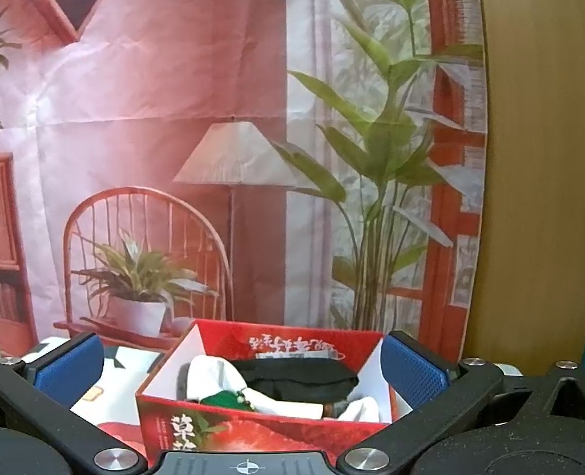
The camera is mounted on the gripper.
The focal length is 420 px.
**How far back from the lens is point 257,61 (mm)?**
760 mm

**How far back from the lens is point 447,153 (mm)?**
763 mm

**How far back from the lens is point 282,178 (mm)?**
809 mm

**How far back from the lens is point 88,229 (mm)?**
880 mm

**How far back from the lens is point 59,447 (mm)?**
56 mm

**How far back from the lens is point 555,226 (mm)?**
687 mm

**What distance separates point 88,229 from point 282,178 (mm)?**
449 mm

